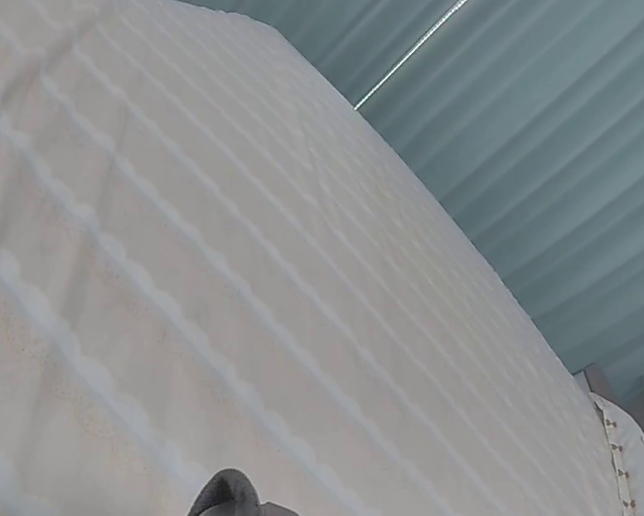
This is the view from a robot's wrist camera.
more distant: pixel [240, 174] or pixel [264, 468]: pixel [240, 174]
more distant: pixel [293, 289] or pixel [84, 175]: pixel [293, 289]
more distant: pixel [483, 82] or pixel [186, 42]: pixel [483, 82]
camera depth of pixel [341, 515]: 27.9cm
